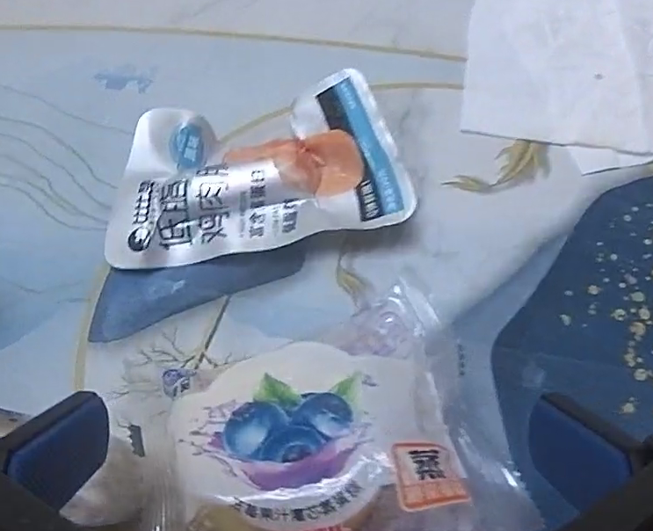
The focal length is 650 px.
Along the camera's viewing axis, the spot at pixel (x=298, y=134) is 0.26 m out.
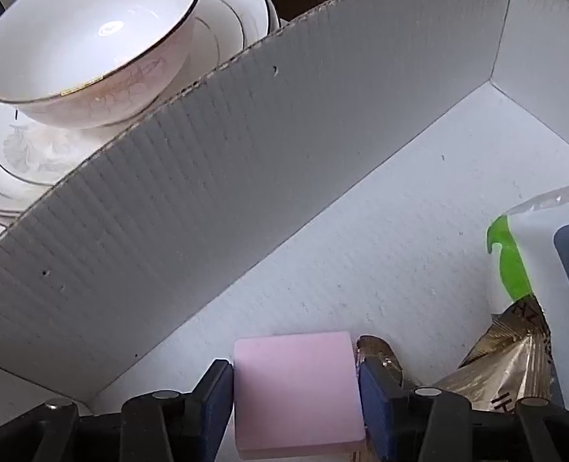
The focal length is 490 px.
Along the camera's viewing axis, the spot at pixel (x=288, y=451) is 0.14 m out.
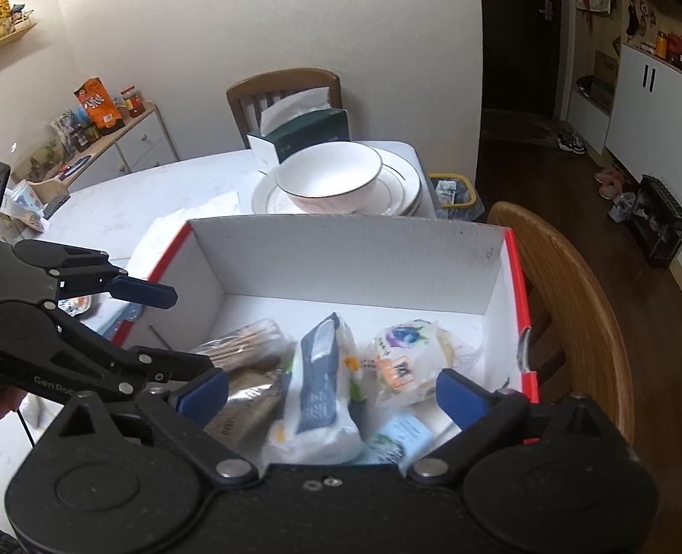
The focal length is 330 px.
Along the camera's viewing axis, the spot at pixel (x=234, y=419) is 0.21 m out.
